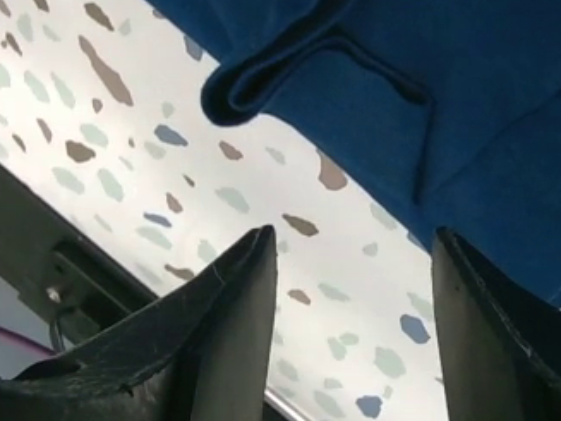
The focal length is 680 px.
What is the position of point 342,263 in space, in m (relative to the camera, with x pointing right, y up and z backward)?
(0.024, -0.020, -0.260)

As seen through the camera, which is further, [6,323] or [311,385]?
[6,323]

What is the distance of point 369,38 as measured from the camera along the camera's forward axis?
17.0 cm

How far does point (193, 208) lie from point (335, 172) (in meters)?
0.085

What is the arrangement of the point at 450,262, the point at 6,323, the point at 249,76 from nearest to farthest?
the point at 450,262 → the point at 249,76 → the point at 6,323

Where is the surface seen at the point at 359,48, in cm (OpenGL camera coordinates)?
(2.1, 4.2, -17.3)

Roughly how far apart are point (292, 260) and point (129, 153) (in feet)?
0.271

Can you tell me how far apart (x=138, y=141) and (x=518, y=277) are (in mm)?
164

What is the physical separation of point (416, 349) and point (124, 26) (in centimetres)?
16.5

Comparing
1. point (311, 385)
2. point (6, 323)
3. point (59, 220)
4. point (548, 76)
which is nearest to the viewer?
point (548, 76)

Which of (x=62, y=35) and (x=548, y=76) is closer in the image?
(x=548, y=76)

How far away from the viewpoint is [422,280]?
24.1 cm

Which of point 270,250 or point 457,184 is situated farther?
point 457,184

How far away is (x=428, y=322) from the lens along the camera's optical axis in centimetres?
25.4

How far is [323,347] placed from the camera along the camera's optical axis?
0.308m

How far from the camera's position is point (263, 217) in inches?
10.59

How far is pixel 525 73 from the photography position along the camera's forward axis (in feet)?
0.490

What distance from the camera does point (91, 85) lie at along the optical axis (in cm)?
27.5

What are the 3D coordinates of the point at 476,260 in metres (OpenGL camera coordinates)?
(0.036, -0.009, -0.121)

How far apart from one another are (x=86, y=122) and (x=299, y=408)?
0.180m

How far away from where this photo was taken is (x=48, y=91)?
11.63 inches

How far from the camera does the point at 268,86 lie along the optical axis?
0.175 m

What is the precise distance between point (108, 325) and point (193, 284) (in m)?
0.282
